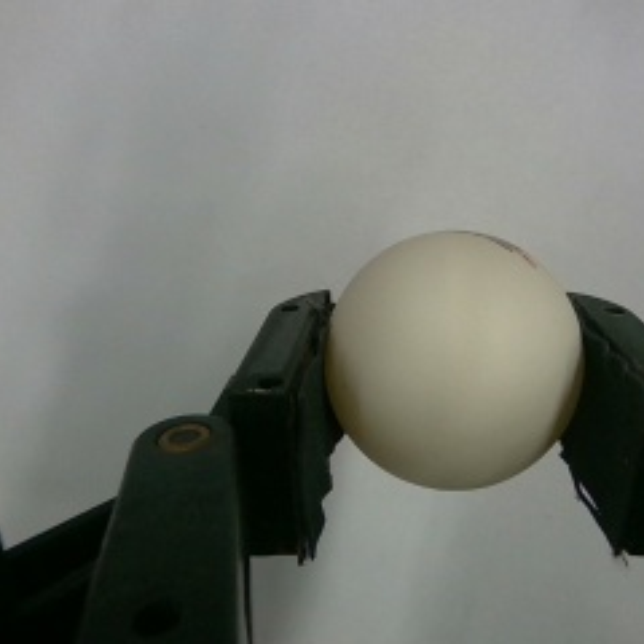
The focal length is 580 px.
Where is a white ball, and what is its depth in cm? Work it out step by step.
Pixel: (452, 355)
Opposite edges: (453, 232), (453, 487)
Span in pixels = 487 - 232 = 255 px
True span ≈ 3.3 cm
Depth = focal length × true span / span in pixels = 580 × 3.3 / 255 = 7.5 cm
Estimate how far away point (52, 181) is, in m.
0.202
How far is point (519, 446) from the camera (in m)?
0.072
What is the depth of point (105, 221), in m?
0.202
